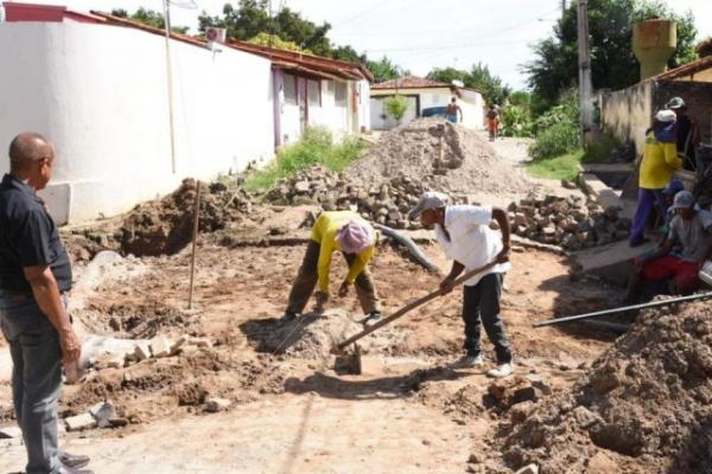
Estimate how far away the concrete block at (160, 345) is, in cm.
651.2
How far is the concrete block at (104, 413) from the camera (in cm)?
538.3
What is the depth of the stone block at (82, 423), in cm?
530.5
